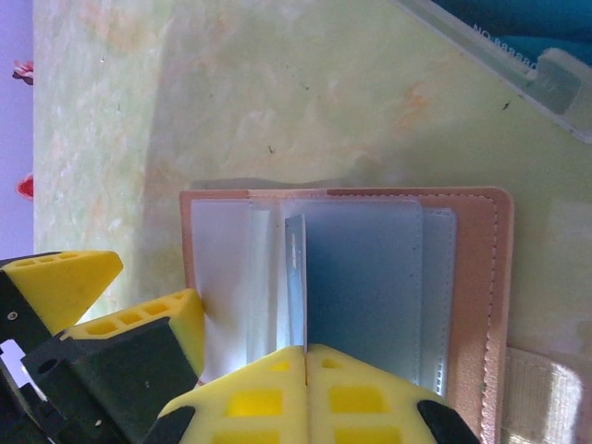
The estimated distance from the card holder at pixel column 481, row 277 to point column 410, row 102 is six centimetres.
Comparing the card holder at pixel column 481, row 277 and point column 573, row 38, the smaller distance from the camera belongs to point column 573, row 38.
The depth of point column 106, row 65 exceeds that of point column 499, row 115 by twenty centimetres.
The distance separating point column 106, row 65 and point column 338, row 207 is roughly twenty-seven centimetres.
The segment joining point column 154, row 330 and point column 314, row 141 has a length of ten centimetres.
Comparing point column 410, row 102 and point column 314, row 141, the smaller distance from the camera belongs to point column 410, row 102.
The 3D distance between point column 573, row 38 and point column 499, row 115 comes to three centimetres.
